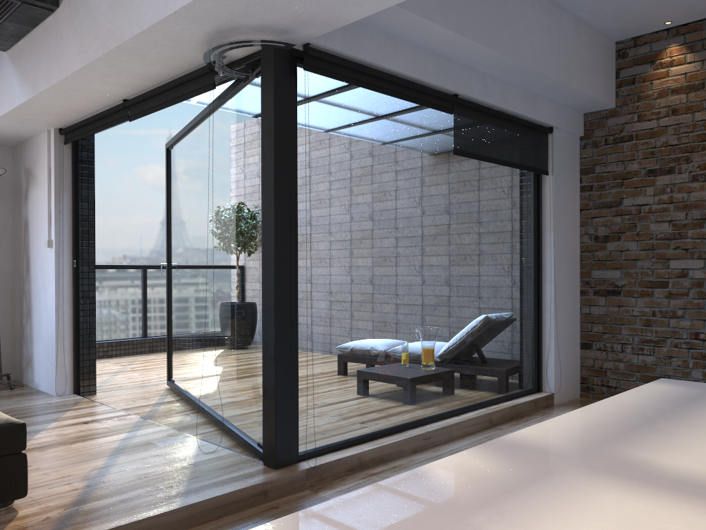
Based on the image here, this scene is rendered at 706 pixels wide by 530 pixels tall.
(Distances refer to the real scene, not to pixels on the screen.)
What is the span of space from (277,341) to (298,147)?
979mm

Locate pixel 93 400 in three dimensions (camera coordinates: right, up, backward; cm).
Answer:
(-192, -93, -452)

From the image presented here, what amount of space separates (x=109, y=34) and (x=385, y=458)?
8.57 feet

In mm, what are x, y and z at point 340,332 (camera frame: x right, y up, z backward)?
(-69, -311, -3290)

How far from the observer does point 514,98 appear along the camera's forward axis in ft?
13.9

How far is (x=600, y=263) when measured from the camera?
16.2 ft

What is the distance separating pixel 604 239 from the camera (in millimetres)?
4906

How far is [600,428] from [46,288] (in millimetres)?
4765

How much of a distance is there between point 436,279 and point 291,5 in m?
1.94

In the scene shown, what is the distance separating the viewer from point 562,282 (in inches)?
190

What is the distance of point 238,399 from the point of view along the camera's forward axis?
3.52 metres

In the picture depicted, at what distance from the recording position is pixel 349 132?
333cm

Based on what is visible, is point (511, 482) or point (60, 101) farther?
point (60, 101)

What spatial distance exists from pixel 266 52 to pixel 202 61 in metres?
0.45

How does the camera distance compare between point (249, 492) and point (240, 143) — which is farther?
point (240, 143)

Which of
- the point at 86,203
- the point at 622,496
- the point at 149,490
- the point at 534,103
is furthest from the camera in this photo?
the point at 86,203

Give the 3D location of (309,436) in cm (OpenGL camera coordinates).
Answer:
(-22, -83, -314)

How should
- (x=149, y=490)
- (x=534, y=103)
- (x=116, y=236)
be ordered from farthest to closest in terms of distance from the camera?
(x=116, y=236)
(x=534, y=103)
(x=149, y=490)

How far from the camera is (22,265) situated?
5212mm

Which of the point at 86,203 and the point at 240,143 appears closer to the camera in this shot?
the point at 240,143

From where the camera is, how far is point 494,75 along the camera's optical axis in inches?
159

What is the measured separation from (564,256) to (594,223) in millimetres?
404

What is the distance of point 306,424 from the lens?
3120 mm
